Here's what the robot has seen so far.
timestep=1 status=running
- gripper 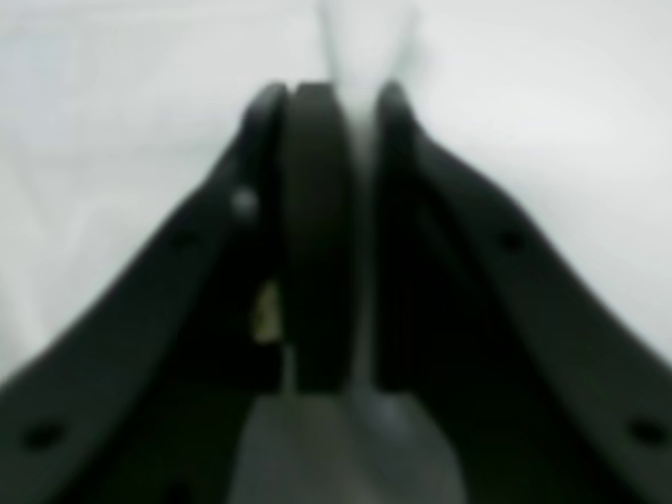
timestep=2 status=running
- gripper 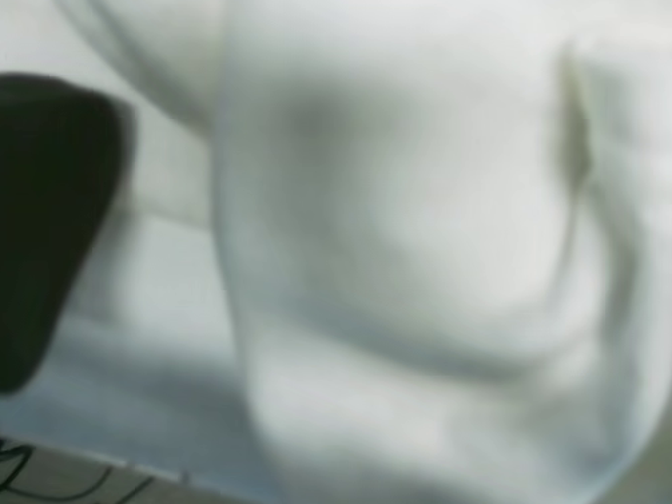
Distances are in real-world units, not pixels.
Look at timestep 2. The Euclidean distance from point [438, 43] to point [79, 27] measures 2.9 inches.
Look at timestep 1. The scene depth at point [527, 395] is 2.7 inches.
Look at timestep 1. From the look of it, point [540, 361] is 2.6 inches from the camera.
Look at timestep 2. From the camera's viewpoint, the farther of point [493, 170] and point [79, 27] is point [79, 27].
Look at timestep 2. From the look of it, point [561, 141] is 4.8 inches from the camera.
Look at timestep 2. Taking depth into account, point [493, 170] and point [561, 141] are 0.5 inches apart.
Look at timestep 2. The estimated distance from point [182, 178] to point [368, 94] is 1.9 inches.
